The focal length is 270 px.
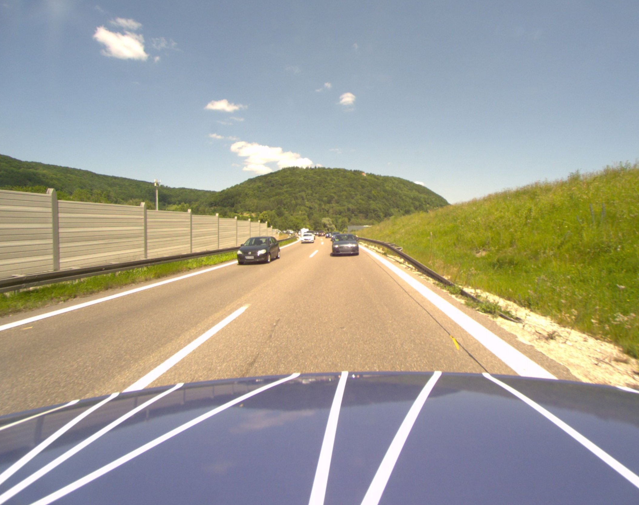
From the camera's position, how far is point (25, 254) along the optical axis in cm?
909

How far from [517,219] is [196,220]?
18353 millimetres

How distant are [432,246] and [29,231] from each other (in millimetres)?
17278

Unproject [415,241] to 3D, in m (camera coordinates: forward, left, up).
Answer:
(19.97, -7.28, 0.83)

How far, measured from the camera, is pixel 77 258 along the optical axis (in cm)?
1065

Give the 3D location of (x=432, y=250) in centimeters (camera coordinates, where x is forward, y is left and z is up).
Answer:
(1427, -612, 8)

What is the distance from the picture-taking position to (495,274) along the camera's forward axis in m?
8.54

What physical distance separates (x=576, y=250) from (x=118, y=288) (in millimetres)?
13880

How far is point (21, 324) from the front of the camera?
639 centimetres

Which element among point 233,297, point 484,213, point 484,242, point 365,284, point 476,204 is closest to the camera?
point 233,297

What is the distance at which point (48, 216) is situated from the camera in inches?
378

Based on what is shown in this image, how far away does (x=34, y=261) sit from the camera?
30.7 ft

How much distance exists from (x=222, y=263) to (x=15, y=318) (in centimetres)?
976

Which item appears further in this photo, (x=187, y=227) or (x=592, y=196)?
(x=187, y=227)

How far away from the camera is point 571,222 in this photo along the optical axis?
8909mm

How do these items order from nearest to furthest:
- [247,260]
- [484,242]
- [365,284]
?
1. [365,284]
2. [484,242]
3. [247,260]

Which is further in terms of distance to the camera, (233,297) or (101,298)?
(101,298)

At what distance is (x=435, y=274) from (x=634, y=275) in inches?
187

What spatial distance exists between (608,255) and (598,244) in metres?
0.70

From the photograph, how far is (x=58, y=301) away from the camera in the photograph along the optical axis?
767 cm

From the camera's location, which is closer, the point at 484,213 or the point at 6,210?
the point at 6,210

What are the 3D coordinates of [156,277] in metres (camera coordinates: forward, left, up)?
(10.90, 5.93, -0.88)

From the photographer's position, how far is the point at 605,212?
24.4 feet
